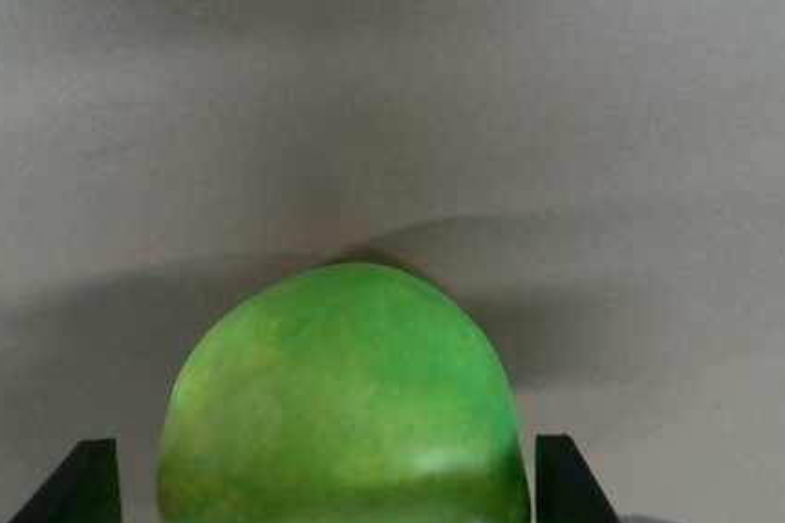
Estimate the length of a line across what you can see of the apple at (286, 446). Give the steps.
True size ≈ 7.1 cm
Edges: (161, 446), (518, 446)
Apparent size = 518 − 161 = 357 px
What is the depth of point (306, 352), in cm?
13.6
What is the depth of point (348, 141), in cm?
16.8
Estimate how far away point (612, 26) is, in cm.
15.5
